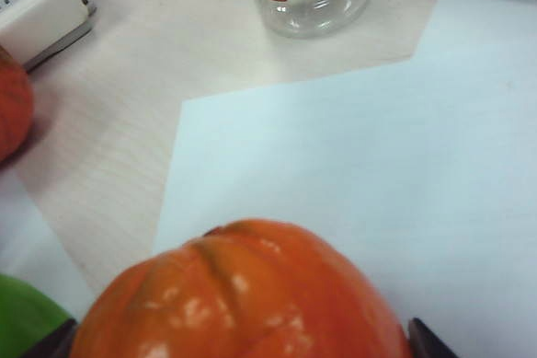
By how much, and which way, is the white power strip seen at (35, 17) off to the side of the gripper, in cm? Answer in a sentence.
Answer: The arm's lateral step to align the jaws with the white power strip seen at (35, 17) is 14.3 cm to the left.
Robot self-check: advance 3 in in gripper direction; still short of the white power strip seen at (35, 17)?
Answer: yes
